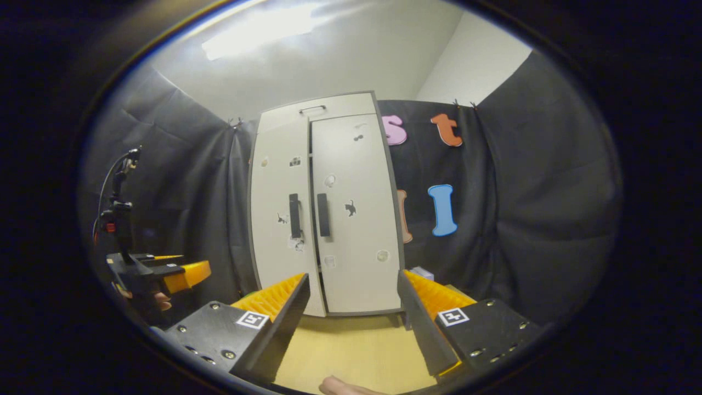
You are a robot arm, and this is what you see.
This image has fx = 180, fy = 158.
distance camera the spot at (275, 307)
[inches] about 3.3 inches
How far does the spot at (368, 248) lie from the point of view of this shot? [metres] about 0.539 metres
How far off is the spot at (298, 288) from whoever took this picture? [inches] about 4.6 inches
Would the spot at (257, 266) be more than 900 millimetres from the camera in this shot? no
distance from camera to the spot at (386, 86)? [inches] about 73.3 inches
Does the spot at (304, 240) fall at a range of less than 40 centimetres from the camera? no
